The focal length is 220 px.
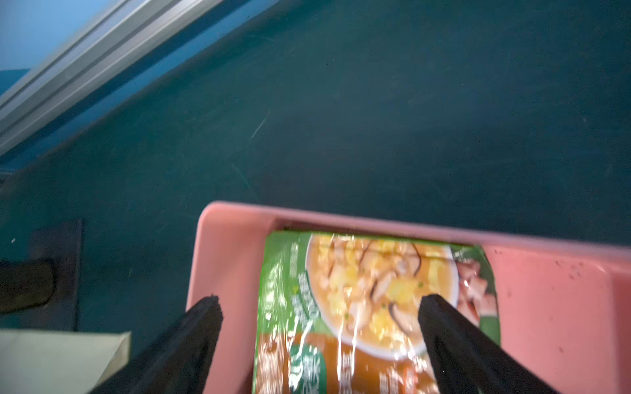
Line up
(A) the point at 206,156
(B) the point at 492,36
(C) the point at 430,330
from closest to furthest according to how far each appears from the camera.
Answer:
(C) the point at 430,330 < (B) the point at 492,36 < (A) the point at 206,156

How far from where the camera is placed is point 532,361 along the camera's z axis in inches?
5.08

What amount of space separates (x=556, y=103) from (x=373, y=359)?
0.20 metres

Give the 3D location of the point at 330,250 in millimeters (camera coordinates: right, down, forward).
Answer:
(11, 38, 154)

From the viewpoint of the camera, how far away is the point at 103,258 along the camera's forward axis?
0.944ft

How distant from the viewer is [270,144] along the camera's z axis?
0.22m

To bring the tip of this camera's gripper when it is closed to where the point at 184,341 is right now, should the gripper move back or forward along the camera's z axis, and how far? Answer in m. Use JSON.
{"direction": "back", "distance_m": 0.022}

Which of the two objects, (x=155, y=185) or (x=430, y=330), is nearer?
(x=430, y=330)

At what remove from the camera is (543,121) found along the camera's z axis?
0.482 feet

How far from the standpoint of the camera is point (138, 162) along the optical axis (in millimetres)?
291

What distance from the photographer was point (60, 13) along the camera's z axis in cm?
22.9

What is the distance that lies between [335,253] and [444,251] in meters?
0.07

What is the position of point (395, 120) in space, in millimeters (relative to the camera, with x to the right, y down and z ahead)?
(66, -54, 181)

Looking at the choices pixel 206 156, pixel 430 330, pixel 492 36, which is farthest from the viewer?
pixel 206 156

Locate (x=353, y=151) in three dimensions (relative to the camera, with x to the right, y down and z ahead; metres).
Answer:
(0.033, -0.032, 0.190)

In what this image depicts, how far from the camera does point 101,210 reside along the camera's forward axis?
11.97 inches

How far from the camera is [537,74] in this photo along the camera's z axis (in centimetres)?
15.1

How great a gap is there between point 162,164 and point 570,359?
0.38 meters

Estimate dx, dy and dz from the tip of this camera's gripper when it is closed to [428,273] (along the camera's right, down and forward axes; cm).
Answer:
(6.5, -0.3, 4.2)

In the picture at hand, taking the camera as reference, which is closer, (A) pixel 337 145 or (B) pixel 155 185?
(A) pixel 337 145

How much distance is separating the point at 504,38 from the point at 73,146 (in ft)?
1.84

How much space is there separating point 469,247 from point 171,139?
31.9 centimetres

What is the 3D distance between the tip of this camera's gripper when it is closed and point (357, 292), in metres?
0.06

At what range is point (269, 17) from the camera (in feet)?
0.80

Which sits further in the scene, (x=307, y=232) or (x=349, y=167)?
(x=349, y=167)

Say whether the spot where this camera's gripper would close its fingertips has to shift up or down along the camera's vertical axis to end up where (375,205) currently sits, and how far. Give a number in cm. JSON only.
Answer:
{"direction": "up", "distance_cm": 4.0}

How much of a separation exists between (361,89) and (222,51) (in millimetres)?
180
